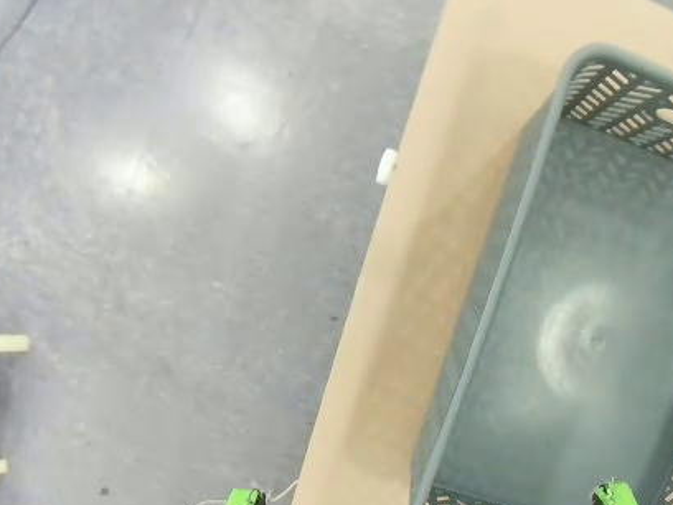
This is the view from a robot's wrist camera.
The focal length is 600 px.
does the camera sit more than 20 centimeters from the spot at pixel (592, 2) Yep
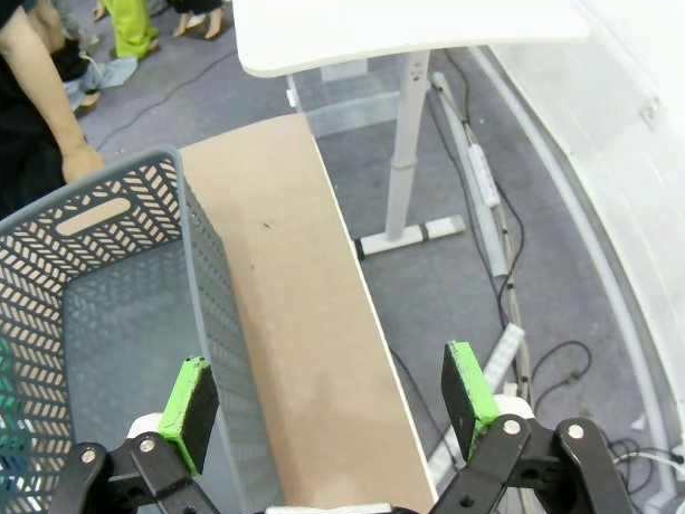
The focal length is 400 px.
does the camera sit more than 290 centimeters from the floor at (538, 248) Nope
